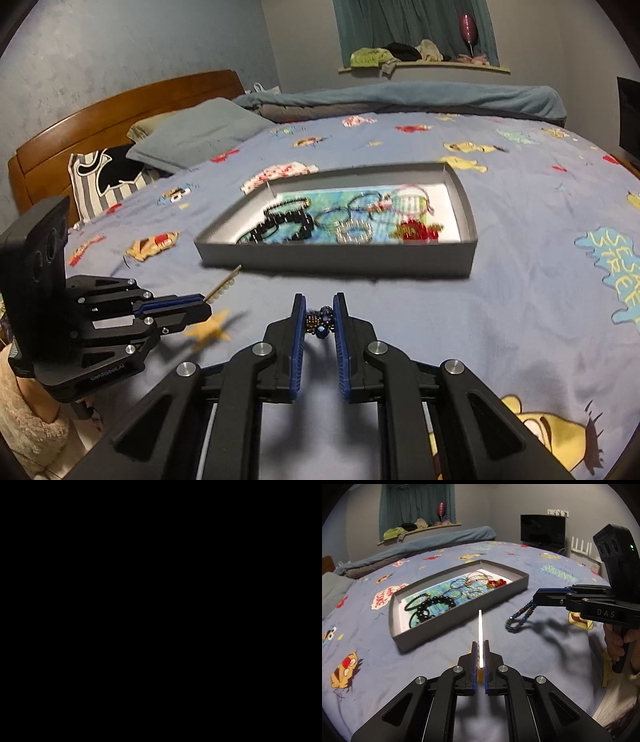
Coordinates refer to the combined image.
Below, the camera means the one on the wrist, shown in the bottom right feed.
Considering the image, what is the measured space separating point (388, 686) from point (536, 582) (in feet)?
1.23

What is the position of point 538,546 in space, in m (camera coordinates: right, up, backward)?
(0.786, 0.929, -1.347)

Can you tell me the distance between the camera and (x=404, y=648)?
0.503 feet

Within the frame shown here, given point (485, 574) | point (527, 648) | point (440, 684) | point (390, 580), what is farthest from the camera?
point (390, 580)

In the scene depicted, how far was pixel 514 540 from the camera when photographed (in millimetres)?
1755

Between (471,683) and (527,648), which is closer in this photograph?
(471,683)

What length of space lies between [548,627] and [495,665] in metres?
0.13

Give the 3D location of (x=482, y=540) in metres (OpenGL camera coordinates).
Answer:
(0.015, 0.801, -1.143)

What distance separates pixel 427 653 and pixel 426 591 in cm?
20.0

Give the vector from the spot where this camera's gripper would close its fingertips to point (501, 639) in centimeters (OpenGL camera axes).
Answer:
(2.9, 0.1, -3.6)

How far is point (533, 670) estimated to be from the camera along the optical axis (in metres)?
0.13

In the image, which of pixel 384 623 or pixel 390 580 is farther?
pixel 390 580

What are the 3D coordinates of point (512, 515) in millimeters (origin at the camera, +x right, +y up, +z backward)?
(536, 1681, -1518)

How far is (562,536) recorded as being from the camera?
3.199 ft

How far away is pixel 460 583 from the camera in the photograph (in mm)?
321

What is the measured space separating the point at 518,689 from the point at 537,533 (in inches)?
71.06

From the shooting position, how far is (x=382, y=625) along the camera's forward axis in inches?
8.11

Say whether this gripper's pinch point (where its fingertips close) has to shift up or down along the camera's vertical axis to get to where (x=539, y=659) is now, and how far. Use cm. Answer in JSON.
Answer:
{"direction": "down", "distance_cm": 2.3}

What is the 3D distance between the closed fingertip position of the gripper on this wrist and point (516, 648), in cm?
5.4

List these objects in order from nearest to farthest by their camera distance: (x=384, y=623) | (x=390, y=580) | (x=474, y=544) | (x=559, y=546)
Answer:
(x=384, y=623) → (x=390, y=580) → (x=474, y=544) → (x=559, y=546)

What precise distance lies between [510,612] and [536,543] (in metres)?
1.66

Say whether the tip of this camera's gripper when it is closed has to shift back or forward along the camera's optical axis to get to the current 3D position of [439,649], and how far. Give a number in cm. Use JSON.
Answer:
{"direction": "forward", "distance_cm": 2.8}

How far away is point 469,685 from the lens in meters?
0.07

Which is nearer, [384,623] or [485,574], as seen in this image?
[384,623]

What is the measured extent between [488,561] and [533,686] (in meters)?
0.36

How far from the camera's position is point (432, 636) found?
0.17m

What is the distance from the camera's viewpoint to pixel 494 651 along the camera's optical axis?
0.502ft
